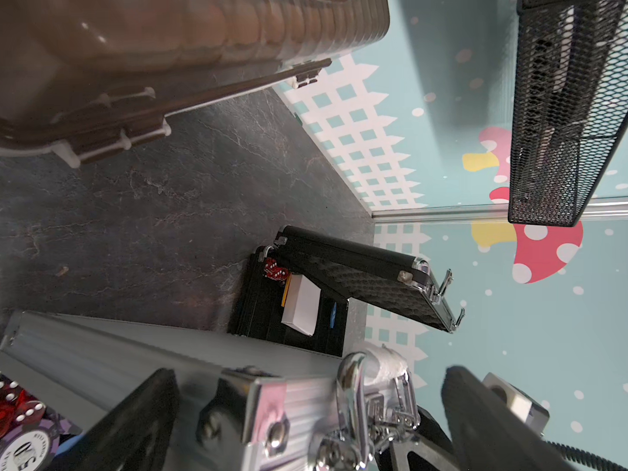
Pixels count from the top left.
- Which sits in front relative to the camera, the surface at (x=462, y=272) or the spot at (x=354, y=401)?
- The spot at (x=354, y=401).
- Let me know the depth of the surface at (x=403, y=343).
- 81.4 centimeters.
- Tell me the distance from the viewpoint to the surface at (x=614, y=444).
- 57.4 centimeters.
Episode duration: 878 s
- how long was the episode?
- The episode lasted 878 s.
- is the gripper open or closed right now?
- The gripper is open.
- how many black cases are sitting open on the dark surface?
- one
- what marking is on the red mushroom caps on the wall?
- white spots
